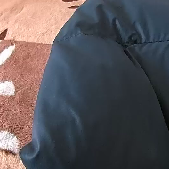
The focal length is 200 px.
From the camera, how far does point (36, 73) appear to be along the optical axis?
0.699 ft

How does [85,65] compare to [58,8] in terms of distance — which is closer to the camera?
[85,65]

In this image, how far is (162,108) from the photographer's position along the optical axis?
0.10 metres

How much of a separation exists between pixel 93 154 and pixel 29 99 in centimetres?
12.8

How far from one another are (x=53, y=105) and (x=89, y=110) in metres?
0.02

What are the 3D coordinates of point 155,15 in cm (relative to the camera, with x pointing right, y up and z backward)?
(4.5, 4.8, -12.1)

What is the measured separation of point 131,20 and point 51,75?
6.4 cm

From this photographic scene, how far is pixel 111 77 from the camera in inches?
3.76

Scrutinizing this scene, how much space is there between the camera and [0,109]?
188mm

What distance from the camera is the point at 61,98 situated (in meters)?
0.09

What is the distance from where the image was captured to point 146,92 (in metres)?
0.10

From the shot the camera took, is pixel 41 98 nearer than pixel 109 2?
Yes

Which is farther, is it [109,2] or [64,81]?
[109,2]

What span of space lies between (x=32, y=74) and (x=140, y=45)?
0.13 metres

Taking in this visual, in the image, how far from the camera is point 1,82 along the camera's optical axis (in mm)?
210

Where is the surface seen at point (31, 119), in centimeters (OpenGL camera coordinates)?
(-5.1, -3.2, -18.0)

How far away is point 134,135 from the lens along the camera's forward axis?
90 millimetres

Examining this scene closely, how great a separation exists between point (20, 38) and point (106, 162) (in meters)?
0.22

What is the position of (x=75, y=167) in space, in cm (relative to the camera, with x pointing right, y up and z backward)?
(-0.5, -3.4, -7.8)

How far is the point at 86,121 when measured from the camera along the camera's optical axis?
0.277ft

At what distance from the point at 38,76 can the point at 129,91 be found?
0.14 m

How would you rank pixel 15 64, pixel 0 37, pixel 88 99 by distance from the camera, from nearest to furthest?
pixel 88 99 < pixel 15 64 < pixel 0 37

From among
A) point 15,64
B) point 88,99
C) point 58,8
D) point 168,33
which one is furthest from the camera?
point 58,8
